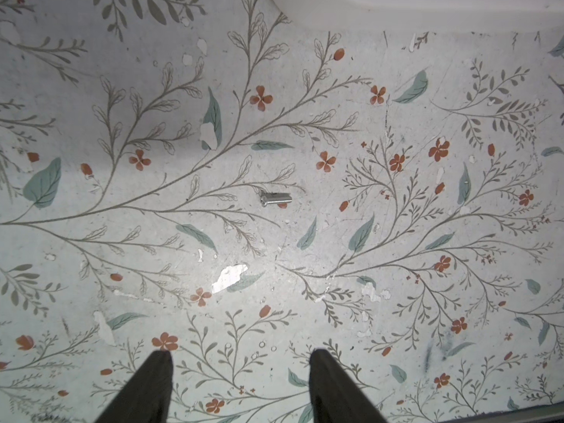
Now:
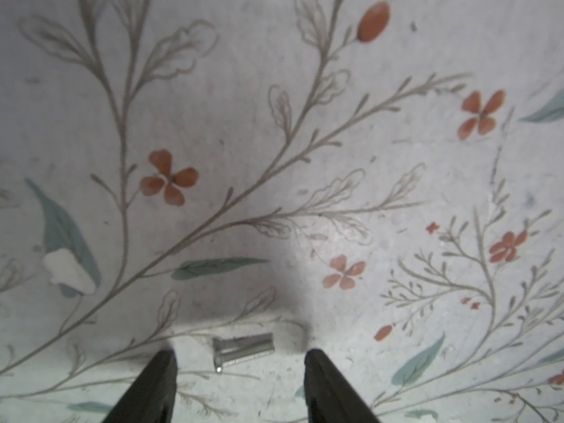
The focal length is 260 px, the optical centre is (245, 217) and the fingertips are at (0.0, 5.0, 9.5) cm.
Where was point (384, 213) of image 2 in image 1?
[343, 132]
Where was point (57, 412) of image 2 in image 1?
[170, 229]
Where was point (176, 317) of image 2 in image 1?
[247, 172]
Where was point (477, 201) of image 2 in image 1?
[381, 134]
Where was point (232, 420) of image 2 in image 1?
[260, 260]
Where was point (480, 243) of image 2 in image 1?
[385, 158]
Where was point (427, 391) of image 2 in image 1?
[368, 260]
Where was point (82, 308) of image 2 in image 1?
[207, 157]
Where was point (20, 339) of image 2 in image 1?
[172, 170]
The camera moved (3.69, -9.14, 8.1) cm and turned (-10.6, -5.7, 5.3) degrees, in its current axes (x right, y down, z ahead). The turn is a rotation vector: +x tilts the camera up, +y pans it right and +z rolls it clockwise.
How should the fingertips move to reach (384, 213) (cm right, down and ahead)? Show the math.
Match in image 1: (343, 132)
Lens distortion: small
Corrected for the turn = (343, 132) rotated by (10.6, 5.7, -5.3) degrees = (372, 58)
Disparity in y = 58 - 213 = -155 px
Pixels from centre = 58 - 217 = -159 px
Depth = (focal length × move down - pixels from centre × move ahead) / disparity = (260 × (-9.14) - (-159) × 8.1) / (-155) = (-2376.4 - (-1287.9)) / (-155) = -1088.5 / (-155) = 7.0 cm
Right of the camera = (x - centre x) × depth / focal length = (384 - 245) × 7.0 / 260 = 3.7 cm
Down from the camera = (y - centre y) × depth / focal length = (213 - 217) × 7.0 / 260 = -0.1 cm
Offset = (right, down, depth) - fingertips = (3.7, -0.1, 7.0) - (0.0, 5.0, 9.5) = (3.7, -5.1, -2.5) cm
Between the fingers? no
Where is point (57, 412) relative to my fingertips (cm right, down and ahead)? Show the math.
Match in image 1: (170, 229)
Lens distortion: small
Corrected for the turn = (170, 229) rotated by (10.6, 5.7, -5.3) degrees = (196, 187)
Disparity in y = 187 - 412 = -225 px
Pixels from centre = 187 - 217 = -30 px
Depth = (focal length × move down - pixels from centre × move ahead) / disparity = (260 × (-9.14) - (-30) × 8.1) / (-225) = (-2376.4 - (-243)) / (-225) = -2133.4 / (-225) = 9.5 cm
Right of the camera ≈ -6.9 cm
Down from the camera ≈ 6.7 cm
Offset = (right, down, depth) - fingertips = (-6.9, 6.7, 9.5) - (0.0, 5.0, 9.5) = (-6.9, 1.7, 0.0) cm
Between the fingers? no
